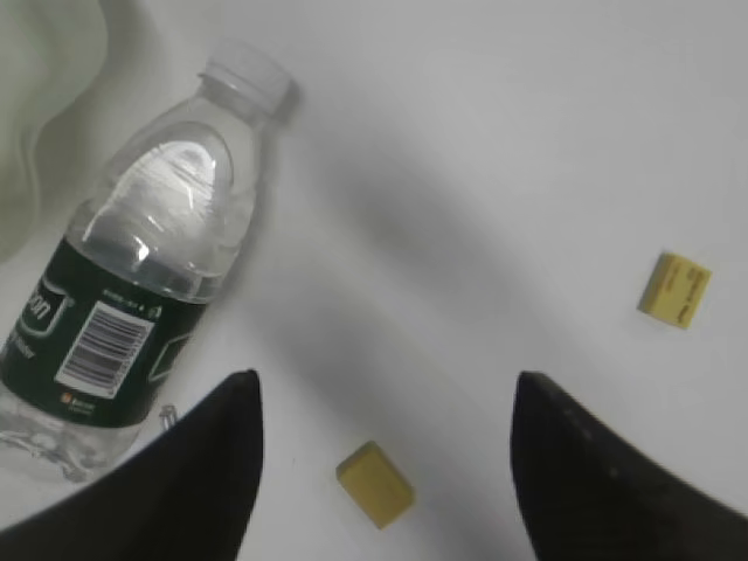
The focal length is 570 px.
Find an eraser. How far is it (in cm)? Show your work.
Pixel: (679, 281)
Edge pixels: (661, 320), (688, 260)
Apparent span = √((688 − 661)² + (320 − 260)²) = 66 px
True span ≈ 3.1 cm
Distance from the camera = focal length × true span / apparent span = 570 × 3.1 / 66 = 26.8 cm
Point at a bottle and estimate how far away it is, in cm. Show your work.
Pixel: (146, 251)
Edge pixels: (33, 454), (258, 52)
Apparent span = √((258 − 33)² + (454 − 52)²) = 461 px
True span ≈ 16.9 cm
Distance from the camera = focal length × true span / apparent span = 570 × 16.9 / 461 = 20.9 cm
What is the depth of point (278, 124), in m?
0.255
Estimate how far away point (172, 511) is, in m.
0.074
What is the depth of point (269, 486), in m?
0.270
